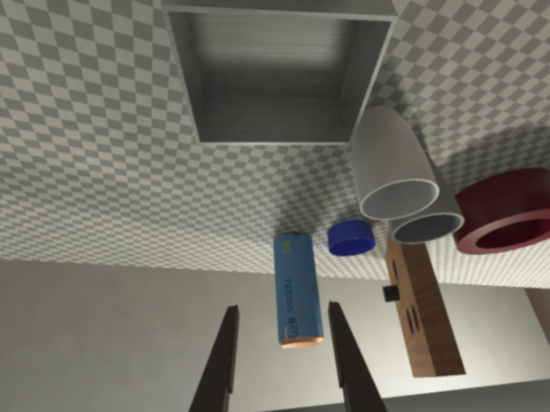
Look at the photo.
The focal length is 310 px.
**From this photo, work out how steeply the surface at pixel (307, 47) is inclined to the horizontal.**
Roughly 0 degrees

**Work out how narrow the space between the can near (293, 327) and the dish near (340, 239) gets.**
Roughly 1.9 cm

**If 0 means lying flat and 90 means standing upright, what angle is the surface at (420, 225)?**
Roughly 88 degrees

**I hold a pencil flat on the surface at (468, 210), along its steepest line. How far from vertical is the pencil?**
Roughly 0 degrees

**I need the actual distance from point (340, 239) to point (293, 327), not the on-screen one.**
Roughly 11.6 cm

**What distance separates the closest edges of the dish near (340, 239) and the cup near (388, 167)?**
Roughly 13.5 cm

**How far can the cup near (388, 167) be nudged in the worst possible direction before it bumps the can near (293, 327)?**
Roughly 16.2 cm

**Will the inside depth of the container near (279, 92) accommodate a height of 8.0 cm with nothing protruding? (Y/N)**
N

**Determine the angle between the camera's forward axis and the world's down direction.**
Roughly 59 degrees

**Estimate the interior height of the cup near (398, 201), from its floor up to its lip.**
Roughly 6.8 cm

